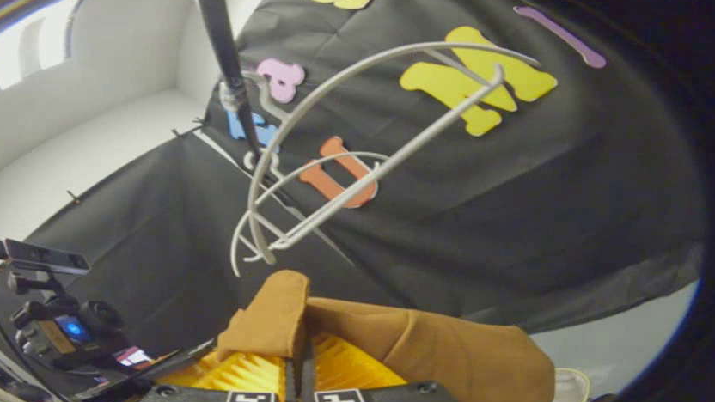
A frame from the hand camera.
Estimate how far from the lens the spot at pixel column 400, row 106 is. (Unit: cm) I'd say 70.9 centimetres.
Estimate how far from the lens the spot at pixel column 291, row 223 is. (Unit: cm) I'd say 99.2 centimetres.
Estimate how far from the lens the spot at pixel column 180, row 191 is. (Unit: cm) I'd say 110.4 centimetres.
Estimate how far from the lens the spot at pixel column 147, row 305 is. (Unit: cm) I'd say 93.0 centimetres.
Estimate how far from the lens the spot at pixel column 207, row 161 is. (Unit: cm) I'd say 99.0 centimetres.
